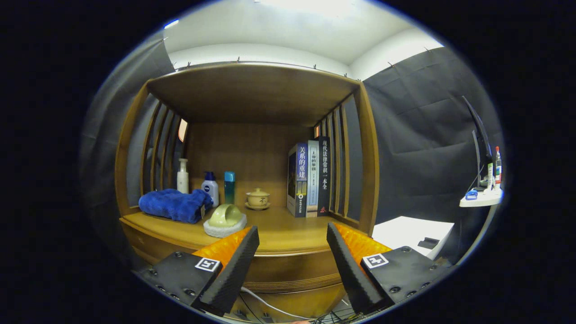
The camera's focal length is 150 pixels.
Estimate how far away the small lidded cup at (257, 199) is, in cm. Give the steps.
True span ≈ 7.9 cm
Edge pixels: (245, 199), (268, 199)
Span in the image = 268 - 245 = 23 px
Distance = focal length × true span / span in the image = 150 × 7.9 / 23 = 51.5 cm
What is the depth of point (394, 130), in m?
1.043
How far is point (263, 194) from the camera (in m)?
0.491
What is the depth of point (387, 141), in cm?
112.0
